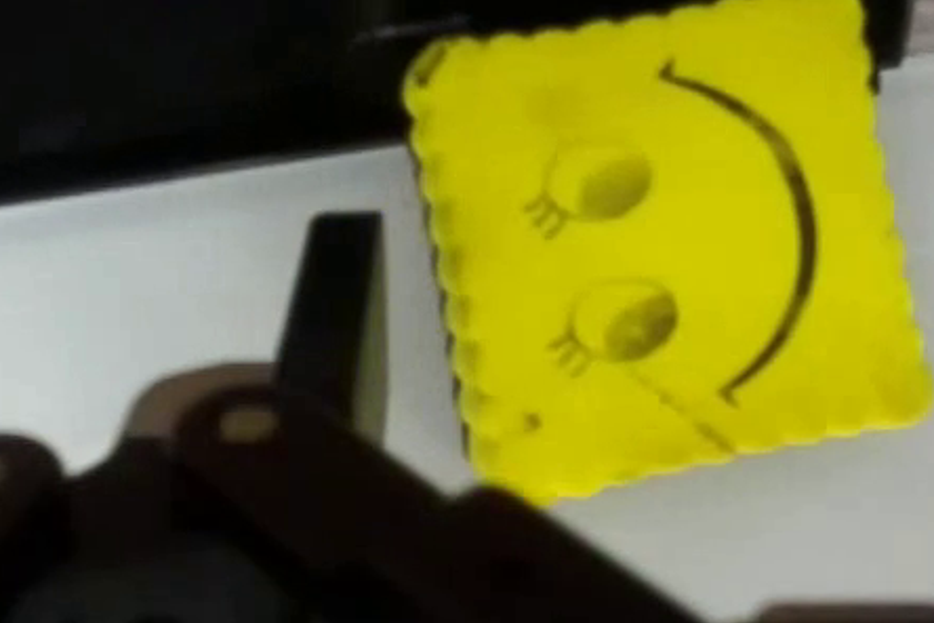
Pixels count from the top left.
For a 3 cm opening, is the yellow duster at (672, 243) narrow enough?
no
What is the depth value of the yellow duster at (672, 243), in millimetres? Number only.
168
